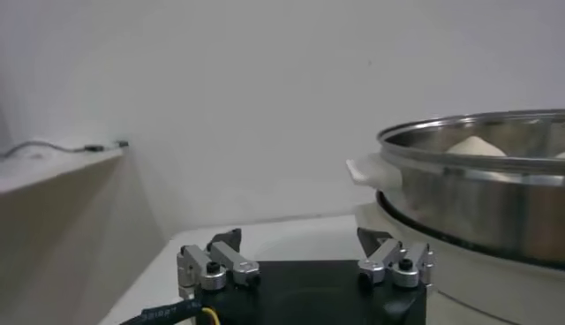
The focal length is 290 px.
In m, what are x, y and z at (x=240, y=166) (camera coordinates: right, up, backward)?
(-0.095, 0.002, -0.660)

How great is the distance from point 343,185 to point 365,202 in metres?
0.06

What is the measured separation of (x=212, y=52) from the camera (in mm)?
608

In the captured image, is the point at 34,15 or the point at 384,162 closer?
the point at 384,162

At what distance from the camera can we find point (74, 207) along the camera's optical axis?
2.232 ft

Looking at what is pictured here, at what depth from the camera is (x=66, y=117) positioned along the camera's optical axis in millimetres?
647

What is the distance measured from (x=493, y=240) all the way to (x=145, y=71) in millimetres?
660

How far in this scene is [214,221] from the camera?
2.265 ft

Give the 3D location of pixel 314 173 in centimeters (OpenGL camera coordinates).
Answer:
(7.2, -1.4, -65.7)

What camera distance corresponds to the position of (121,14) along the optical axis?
1.962ft

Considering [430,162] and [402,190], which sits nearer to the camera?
[430,162]

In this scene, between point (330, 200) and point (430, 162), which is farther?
point (330, 200)

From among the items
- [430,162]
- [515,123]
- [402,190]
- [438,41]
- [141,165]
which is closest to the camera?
[430,162]

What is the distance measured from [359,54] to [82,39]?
583mm

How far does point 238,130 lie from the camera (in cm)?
64.1

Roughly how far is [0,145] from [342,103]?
2.555 feet

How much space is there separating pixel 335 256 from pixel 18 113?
75.0cm

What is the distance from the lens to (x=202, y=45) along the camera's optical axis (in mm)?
605

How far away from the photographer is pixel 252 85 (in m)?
0.62

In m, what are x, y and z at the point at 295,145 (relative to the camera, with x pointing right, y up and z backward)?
(0.028, 0.049, -0.645)

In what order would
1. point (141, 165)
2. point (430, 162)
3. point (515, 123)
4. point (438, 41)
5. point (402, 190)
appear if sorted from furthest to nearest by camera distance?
point (141, 165), point (438, 41), point (515, 123), point (402, 190), point (430, 162)

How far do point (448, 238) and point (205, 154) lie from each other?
0.53m

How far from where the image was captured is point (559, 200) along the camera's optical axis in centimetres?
18.4
